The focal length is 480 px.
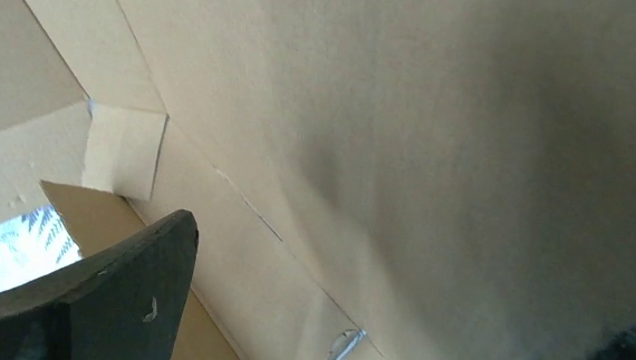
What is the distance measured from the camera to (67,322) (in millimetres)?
78

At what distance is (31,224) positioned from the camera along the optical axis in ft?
1.21

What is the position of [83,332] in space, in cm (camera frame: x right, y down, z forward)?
(-4.0, 2.6, 8.3)

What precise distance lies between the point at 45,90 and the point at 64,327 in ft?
0.92

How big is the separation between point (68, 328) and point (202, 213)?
7.75 inches

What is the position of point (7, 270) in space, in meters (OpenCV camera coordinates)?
(-0.236, 0.069, 0.371)

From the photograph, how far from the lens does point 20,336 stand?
0.07m

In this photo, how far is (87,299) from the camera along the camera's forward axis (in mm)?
85

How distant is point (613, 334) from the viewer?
2.60 inches

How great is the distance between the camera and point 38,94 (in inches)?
12.06

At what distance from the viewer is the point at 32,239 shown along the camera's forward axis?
1.195 ft

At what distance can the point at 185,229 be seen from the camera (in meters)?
0.14

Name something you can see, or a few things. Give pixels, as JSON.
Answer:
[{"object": "box panel", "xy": [430, 88]}]
